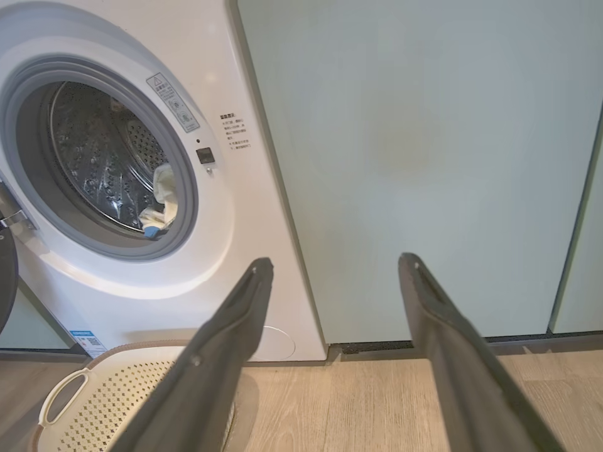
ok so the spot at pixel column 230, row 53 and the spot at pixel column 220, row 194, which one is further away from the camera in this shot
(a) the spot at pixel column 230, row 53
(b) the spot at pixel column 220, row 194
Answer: (b) the spot at pixel column 220, row 194
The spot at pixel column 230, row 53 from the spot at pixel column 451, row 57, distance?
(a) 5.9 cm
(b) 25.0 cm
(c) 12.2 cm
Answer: (b) 25.0 cm
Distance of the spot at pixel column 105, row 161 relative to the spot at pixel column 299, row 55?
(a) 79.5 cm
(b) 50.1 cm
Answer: (b) 50.1 cm
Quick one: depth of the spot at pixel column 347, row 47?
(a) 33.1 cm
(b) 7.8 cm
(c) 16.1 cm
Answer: (a) 33.1 cm
